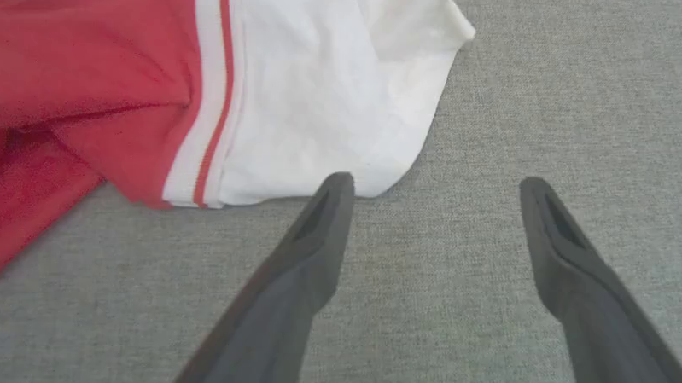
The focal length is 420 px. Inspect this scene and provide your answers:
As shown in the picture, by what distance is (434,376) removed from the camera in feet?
0.463

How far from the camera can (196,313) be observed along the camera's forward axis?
158mm

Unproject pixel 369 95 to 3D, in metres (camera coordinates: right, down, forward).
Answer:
(0.011, -0.037, 0.162)

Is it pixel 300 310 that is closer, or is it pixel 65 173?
pixel 300 310

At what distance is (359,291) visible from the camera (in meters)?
0.153

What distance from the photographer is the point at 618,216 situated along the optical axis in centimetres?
15.1

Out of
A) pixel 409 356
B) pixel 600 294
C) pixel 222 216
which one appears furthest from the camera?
pixel 222 216

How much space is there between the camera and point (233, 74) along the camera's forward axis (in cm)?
16.6

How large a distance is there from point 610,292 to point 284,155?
119 millimetres

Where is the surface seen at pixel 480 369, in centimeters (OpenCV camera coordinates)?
(4.7, 6.0, 14.0)

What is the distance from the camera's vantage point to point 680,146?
0.517ft

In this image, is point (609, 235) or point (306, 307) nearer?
point (306, 307)

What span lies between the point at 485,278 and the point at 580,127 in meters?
0.079

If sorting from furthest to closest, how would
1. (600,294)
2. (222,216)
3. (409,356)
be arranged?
(222,216) > (409,356) > (600,294)

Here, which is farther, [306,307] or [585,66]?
[585,66]

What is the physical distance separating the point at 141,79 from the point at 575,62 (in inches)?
7.17

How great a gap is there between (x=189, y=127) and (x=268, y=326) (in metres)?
0.111

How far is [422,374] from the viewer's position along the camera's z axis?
14.2cm

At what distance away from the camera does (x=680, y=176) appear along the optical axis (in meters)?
0.154

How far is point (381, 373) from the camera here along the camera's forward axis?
144 millimetres

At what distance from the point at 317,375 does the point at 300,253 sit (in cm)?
7.8

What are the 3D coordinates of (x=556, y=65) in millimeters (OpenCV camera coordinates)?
(99, -58, 176)

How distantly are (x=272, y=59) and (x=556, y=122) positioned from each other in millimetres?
120
